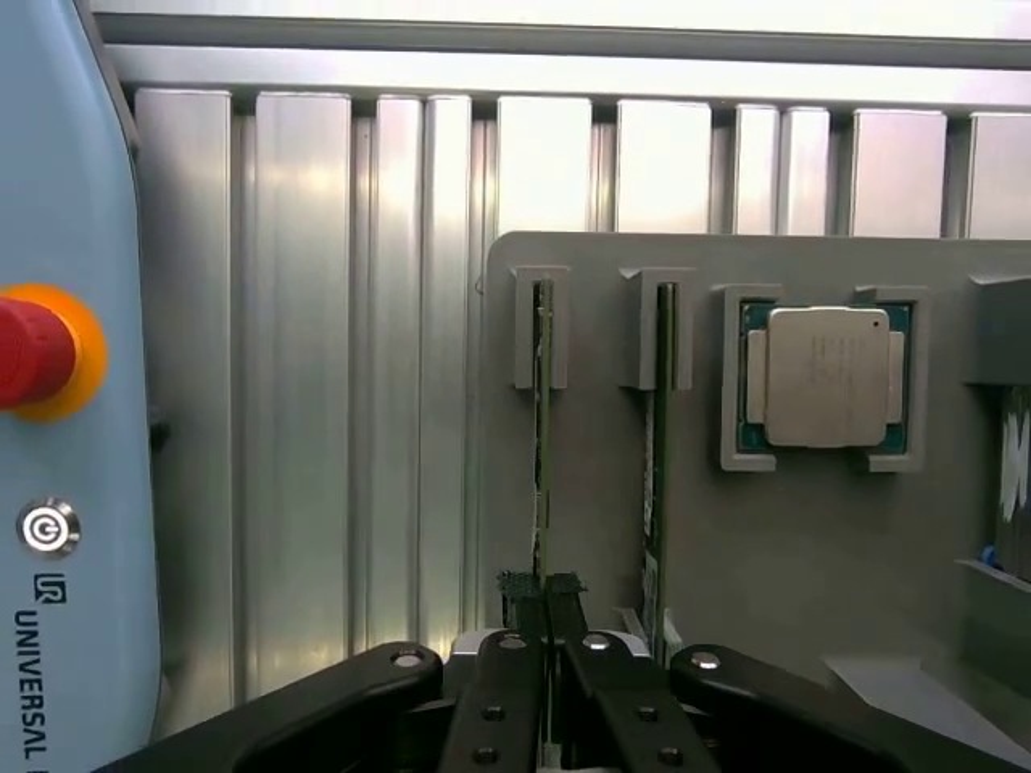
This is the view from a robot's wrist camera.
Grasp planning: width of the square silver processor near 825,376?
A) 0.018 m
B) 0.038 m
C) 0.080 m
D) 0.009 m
B) 0.038 m
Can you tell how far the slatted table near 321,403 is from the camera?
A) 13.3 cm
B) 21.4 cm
B) 21.4 cm
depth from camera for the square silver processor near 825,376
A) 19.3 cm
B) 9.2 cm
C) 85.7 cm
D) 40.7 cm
A) 19.3 cm
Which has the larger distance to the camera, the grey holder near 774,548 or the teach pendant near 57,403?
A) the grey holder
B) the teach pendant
A) the grey holder
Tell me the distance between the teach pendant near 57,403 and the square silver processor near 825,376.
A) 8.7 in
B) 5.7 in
A) 8.7 in
